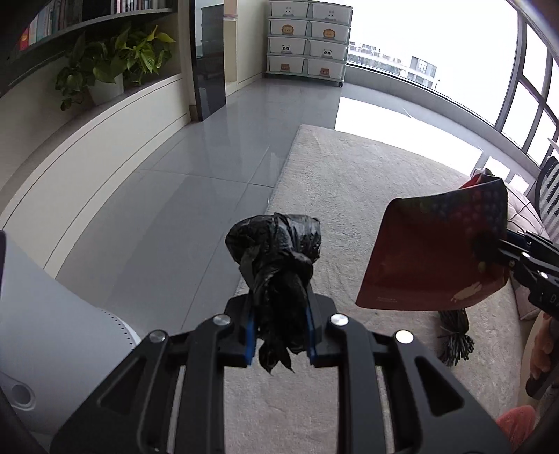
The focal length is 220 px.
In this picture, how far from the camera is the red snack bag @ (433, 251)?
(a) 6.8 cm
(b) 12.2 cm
(b)
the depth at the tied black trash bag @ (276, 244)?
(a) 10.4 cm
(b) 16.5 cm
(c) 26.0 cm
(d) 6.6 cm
(a)
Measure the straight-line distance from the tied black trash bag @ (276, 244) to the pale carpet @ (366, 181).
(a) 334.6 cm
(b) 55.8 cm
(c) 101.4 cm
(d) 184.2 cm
(b)
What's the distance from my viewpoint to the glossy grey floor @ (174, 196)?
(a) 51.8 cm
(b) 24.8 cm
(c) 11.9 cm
(a)
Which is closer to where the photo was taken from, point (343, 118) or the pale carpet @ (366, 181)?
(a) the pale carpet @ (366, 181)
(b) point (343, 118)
(a)
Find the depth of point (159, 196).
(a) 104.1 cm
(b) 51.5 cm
(b)
